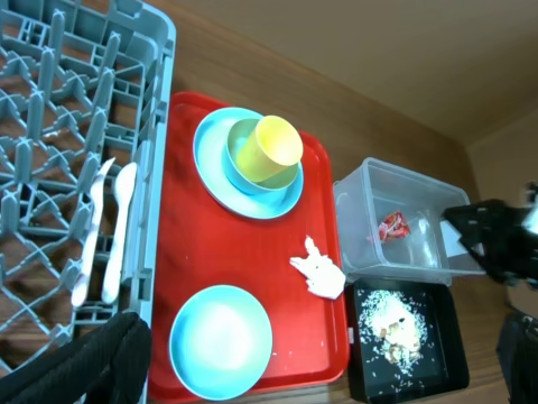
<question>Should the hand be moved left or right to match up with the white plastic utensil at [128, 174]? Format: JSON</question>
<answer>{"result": "left"}</answer>
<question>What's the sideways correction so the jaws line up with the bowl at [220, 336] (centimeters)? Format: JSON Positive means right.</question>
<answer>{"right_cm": -12.2}</answer>
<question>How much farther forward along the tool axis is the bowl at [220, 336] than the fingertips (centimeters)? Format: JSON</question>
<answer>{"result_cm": 24.2}</answer>
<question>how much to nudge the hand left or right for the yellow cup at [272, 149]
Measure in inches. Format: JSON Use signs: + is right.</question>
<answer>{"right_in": -2.7}</answer>
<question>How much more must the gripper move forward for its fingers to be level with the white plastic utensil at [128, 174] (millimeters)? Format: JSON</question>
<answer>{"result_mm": 303}</answer>
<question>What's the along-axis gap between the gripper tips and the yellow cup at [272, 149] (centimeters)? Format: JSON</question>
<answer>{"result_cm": 39.5}</answer>
